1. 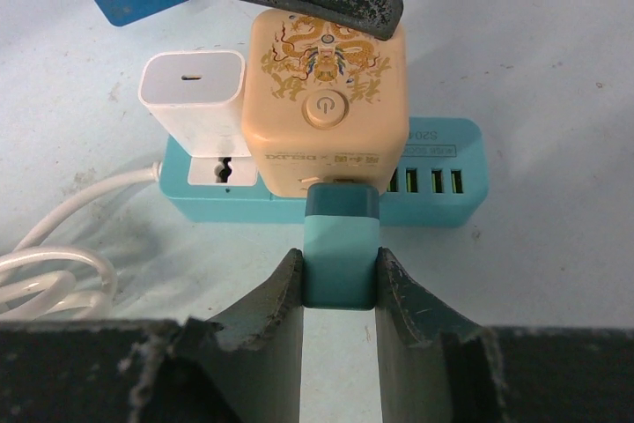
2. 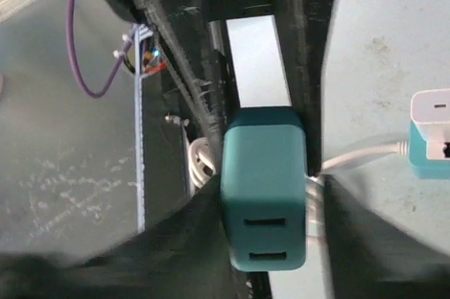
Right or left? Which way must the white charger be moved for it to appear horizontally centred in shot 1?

right

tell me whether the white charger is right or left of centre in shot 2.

right

